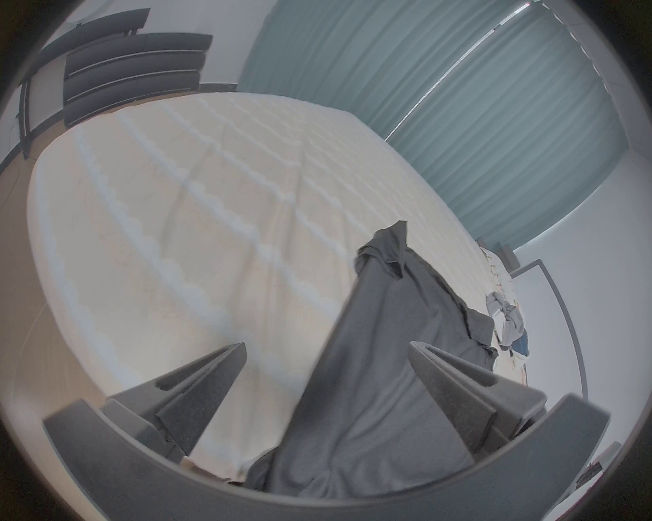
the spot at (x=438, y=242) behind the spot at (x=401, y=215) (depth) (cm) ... 8.0
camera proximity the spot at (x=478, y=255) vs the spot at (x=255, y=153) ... spot at (x=255, y=153)
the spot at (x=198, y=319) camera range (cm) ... 10.7
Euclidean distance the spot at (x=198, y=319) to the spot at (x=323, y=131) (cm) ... 54.4
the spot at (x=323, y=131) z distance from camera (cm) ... 44.3
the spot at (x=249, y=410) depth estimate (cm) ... 9.5
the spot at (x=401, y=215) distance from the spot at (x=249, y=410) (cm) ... 44.6
